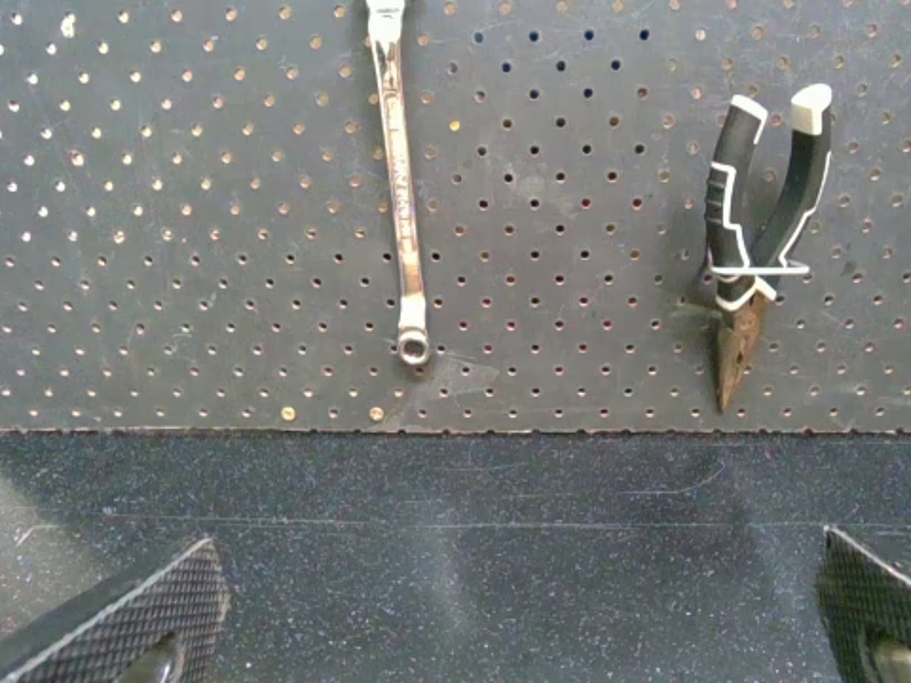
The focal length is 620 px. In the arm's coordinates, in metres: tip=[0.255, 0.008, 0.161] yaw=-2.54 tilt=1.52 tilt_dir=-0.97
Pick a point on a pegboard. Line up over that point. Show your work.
Pegboard: at (158, 281)
Where the gripper would land: below the picture
Offset right in the picture ≈ -0.207 m
Offset up in the picture ≈ 0.232 m
Picture right, in the arm's axes = (cos(yaw), sin(yaw)) = (cos(-2.54), sin(-2.54)) = (-0.824, -0.566)
Picture up, in the arm's axes = (-sin(yaw), cos(yaw)) = (0.566, -0.824)
Move = offset right × picture right + offset up × picture up = -0.207 × (-0.824, -0.566) + 0.232 × (0.566, -0.824) = (0.302, -0.074) m
Goal = tip + move = (0.255, 0.008) + (0.302, -0.074) = (0.557, -0.066) m
Distance to move = √(0.302² + (-0.074)²) = 0.311 m
Lined up already (within 0.02 m)? 0.311 ≥ 0.02, so no
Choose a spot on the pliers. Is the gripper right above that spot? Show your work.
Pliers: at (739, 268)
Where the gripper would land: below the picture
Offset right in the picture ≈ 0.096 m
Offset up in the picture ≈ 0.207 m
Picture right, in the arm's axes = (cos(yaw), sin(yaw)) = (cos(-2.54), sin(-2.54)) = (-0.824, -0.566)
Picture up, in the arm's axes = (-sin(yaw), cos(yaw)) = (0.566, -0.824)
Move = offset right × picture right + offset up × picture up = 0.096 × (-0.824, -0.566) + 0.207 × (0.566, -0.824) = (0.038, -0.225) m
Goal = tip + move = (0.255, 0.008) + (0.038, -0.225) = (0.293, -0.217) m
Distance to move = √(0.038² + (-0.225)²) = 0.228 m
Lined up (within 0.02 m)? 0.228 ≥ 0.02, so no
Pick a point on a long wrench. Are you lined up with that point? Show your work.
Long wrench: at (410, 342)
Where the gripper would land: below the picture
Offset right in the picture ≈ -0.068 m
Offset up in the picture ≈ 0.228 m
Picture right, in the arm's axes = (cos(yaw), sin(yaw)) = (cos(-2.54), sin(-2.54)) = (-0.824, -0.566)
Picture up, in the arm's axes = (-sin(yaw), cos(yaw)) = (0.566, -0.824)
Move = offset right × picture right + offset up × picture up = -0.068 × (-0.824, -0.566) + 0.228 × (0.566, -0.824) = (0.185, -0.149) m
Goal = tip + move = (0.255, 0.008) + (0.185, -0.149) = (0.440, -0.141) m
Distance to move = √(0.185² + (-0.149)²) = 0.238 m
Lined up (within 0.02 m)? 0.238 ≥ 0.02, so no
